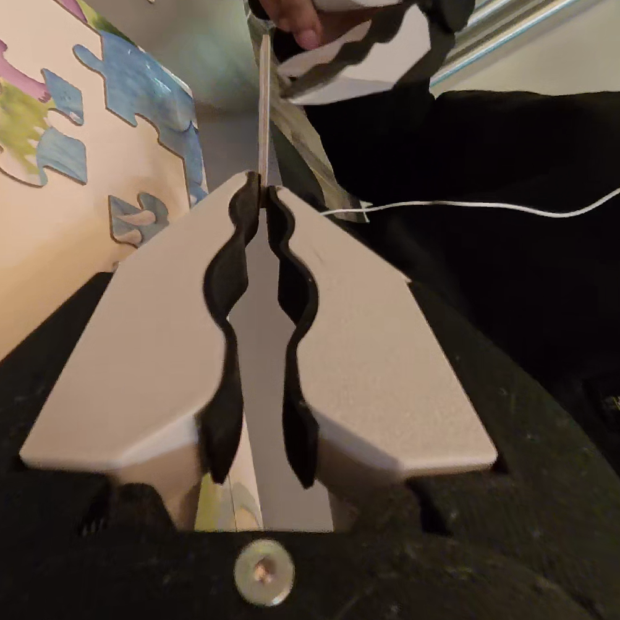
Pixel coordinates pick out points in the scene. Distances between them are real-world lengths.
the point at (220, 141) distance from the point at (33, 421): 23.1 cm
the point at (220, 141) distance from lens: 27.1 cm
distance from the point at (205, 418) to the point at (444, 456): 3.2 cm
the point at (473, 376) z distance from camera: 8.1 cm
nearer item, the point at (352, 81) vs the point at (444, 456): the point at (444, 456)
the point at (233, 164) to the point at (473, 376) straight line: 22.7 cm
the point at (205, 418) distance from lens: 7.2 cm
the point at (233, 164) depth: 27.5 cm
